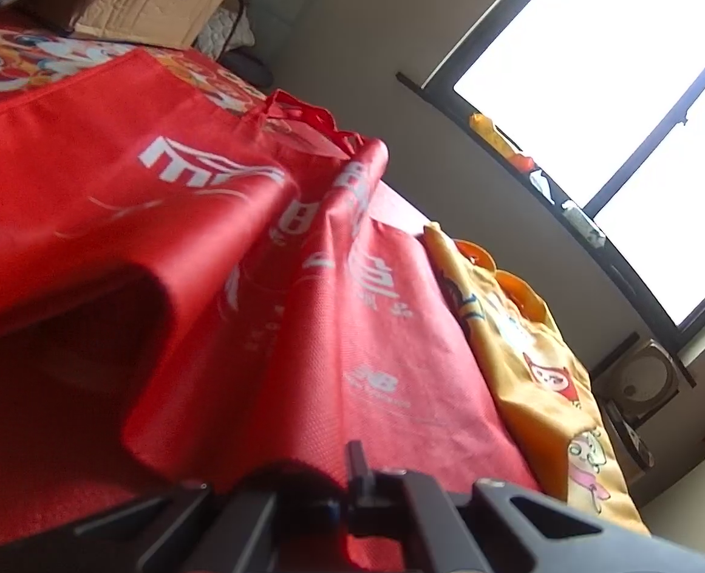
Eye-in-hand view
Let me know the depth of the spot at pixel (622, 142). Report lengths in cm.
about 136.3 centimeters
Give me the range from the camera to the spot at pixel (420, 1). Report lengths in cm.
about 125.6 centimeters
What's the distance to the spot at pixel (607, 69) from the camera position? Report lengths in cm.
about 128.9 centimeters
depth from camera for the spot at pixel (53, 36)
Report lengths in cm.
about 34.6 centimeters
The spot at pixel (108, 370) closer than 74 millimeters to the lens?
no
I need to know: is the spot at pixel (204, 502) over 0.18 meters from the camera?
no
